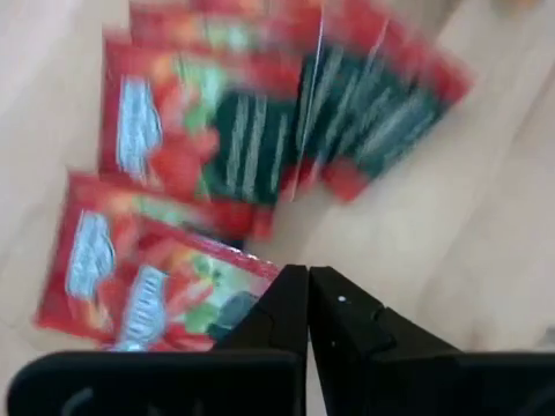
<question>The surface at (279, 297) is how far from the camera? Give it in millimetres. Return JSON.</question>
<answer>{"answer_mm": 81}</answer>
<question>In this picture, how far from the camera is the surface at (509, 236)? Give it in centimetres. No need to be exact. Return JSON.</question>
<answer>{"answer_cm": 14}</answer>
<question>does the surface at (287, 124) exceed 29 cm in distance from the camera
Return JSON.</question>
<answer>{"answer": false}</answer>
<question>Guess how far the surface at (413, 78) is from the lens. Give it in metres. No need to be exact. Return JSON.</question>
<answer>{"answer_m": 0.14}</answer>
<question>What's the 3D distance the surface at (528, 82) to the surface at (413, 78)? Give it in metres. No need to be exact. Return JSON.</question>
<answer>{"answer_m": 0.05}</answer>
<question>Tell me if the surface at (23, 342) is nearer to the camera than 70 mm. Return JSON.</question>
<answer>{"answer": false}</answer>
